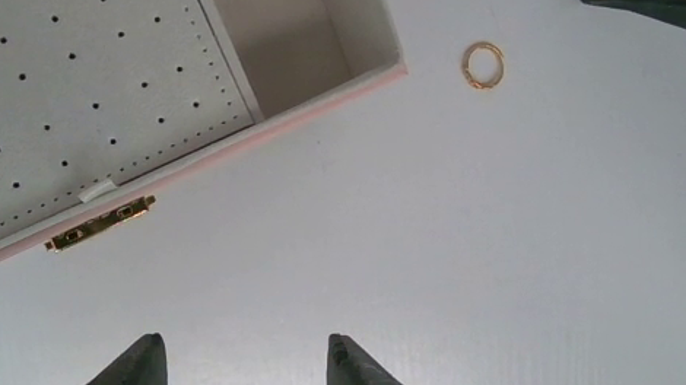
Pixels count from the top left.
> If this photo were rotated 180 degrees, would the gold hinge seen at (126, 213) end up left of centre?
no
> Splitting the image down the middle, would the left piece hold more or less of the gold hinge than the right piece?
more
